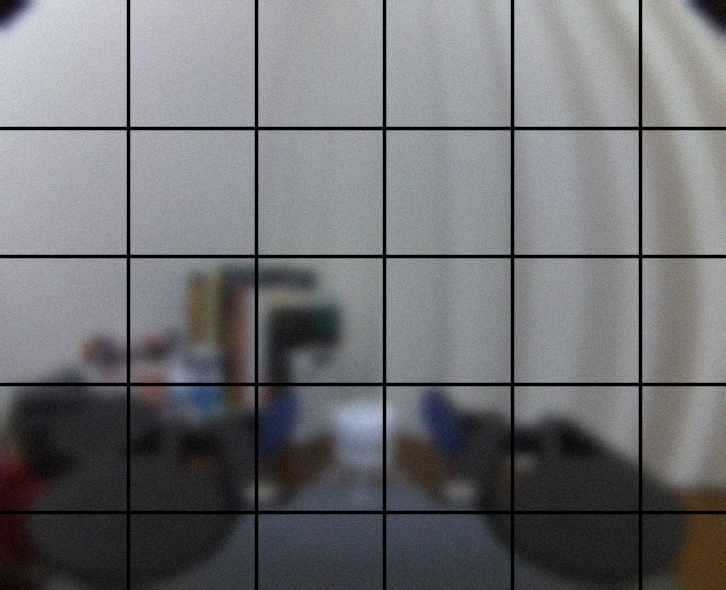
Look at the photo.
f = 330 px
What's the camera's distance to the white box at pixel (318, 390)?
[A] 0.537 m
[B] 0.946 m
A
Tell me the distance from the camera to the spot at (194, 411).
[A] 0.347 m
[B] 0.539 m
B
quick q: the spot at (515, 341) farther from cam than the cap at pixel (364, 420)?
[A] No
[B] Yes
B
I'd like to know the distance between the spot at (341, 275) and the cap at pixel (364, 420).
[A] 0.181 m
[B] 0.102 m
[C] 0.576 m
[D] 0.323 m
C
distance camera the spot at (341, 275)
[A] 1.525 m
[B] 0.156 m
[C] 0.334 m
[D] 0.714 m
D
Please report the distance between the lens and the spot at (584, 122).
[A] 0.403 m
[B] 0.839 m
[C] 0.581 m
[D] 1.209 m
A
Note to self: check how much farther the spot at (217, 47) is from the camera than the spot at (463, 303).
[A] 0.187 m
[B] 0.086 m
A
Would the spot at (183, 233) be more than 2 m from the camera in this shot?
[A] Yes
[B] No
B
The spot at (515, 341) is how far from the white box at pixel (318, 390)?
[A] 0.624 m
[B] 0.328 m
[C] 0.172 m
B
